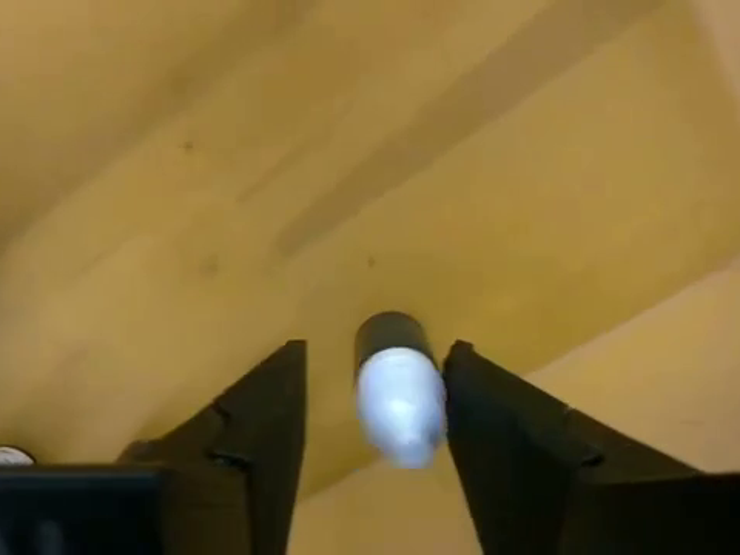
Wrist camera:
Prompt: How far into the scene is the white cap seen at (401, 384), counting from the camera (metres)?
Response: 0.096 metres

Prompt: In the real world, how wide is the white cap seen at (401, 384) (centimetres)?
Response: 1.7 centimetres

